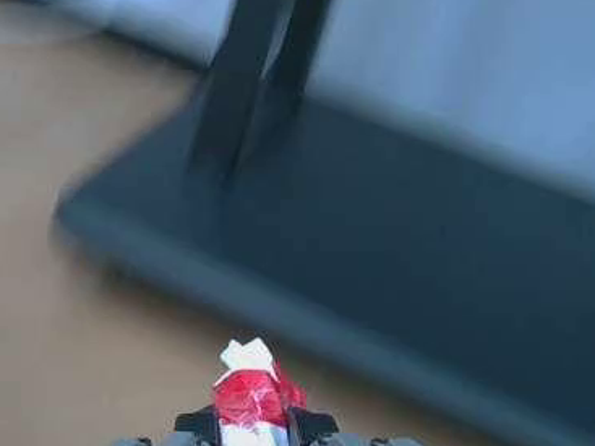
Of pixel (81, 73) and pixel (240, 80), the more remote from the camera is pixel (81, 73).
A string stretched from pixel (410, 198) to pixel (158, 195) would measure 25 cm.
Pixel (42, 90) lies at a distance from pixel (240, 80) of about 37 cm.
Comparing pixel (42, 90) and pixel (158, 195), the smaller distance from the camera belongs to pixel (158, 195).
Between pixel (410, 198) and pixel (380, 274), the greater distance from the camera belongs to pixel (410, 198).
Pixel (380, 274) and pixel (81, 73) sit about 53 cm from each other.
